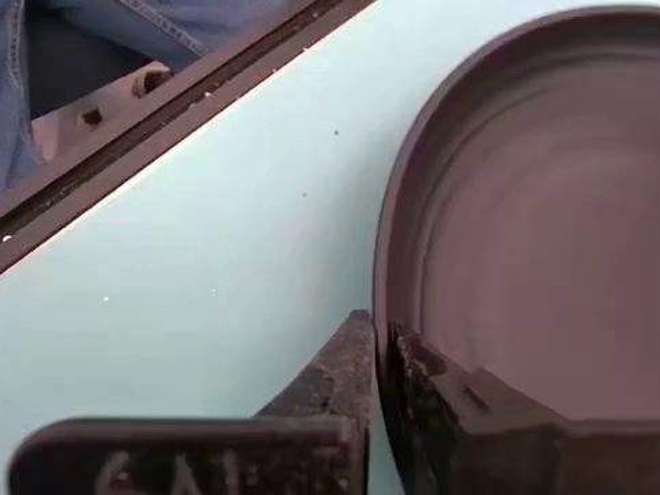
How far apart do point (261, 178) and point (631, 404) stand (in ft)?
0.414

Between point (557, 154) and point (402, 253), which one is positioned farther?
point (557, 154)

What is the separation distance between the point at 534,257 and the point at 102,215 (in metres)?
0.126

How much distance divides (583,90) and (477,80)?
0.044m

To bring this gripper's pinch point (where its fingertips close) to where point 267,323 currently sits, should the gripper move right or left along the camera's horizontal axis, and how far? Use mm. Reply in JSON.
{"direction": "left", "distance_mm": 28}

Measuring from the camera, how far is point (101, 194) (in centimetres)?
12.5

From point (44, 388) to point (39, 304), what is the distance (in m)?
0.021

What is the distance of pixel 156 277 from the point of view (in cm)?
11.8

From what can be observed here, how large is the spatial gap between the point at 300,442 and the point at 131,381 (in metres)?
0.090

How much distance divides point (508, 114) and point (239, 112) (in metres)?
0.086

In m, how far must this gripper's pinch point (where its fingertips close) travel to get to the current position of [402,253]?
0.025

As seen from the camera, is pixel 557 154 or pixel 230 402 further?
pixel 557 154

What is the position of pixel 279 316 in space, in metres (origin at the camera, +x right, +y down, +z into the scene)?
(-0.014, 0.019, 0.120)

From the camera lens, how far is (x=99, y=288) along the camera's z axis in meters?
0.115

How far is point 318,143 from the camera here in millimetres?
137

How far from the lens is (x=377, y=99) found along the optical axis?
5.72 inches

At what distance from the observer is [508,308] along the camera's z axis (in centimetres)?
13.1

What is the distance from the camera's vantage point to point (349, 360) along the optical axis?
7.7 cm

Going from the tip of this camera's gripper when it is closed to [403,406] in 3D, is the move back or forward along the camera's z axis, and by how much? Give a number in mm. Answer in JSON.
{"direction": "back", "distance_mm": 24}

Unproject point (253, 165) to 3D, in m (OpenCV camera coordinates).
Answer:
(-0.023, -0.024, 0.132)

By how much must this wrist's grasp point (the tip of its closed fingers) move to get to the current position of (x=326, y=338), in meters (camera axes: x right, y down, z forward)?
(-0.012, 0.006, 0.011)

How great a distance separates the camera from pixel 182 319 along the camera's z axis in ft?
0.381

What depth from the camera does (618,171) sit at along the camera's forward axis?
0.148 meters

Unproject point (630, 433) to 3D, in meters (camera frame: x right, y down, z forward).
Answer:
(0.024, 0.015, 0.035)
